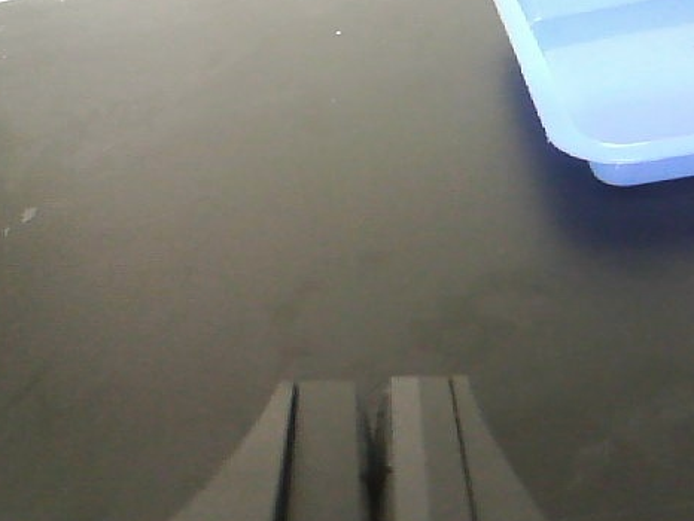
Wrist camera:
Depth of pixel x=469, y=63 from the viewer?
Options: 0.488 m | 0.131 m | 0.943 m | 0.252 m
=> 0.488 m
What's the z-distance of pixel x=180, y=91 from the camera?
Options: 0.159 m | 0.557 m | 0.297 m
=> 0.557 m
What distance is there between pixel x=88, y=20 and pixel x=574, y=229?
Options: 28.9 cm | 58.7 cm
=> 58.7 cm
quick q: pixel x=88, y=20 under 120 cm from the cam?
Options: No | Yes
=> Yes
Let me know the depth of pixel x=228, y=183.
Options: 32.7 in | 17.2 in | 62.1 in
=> 17.2 in
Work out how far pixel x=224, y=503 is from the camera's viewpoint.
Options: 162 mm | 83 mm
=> 83 mm
